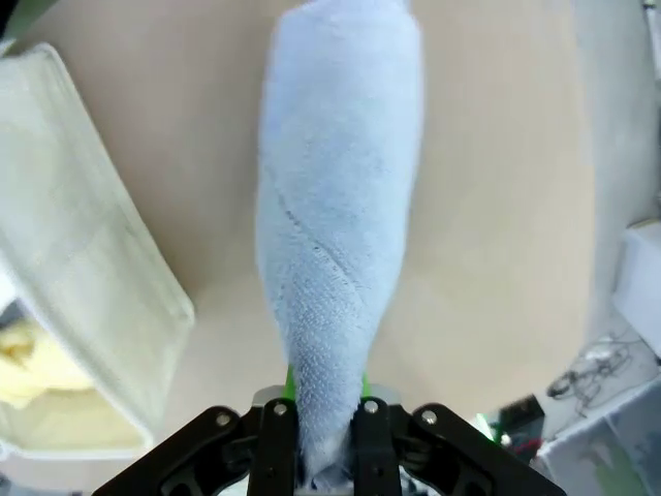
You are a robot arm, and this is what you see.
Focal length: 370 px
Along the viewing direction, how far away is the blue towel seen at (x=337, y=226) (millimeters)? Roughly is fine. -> 128
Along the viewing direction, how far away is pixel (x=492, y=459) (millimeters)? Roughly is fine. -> 78
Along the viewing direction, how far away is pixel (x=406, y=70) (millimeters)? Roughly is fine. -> 160
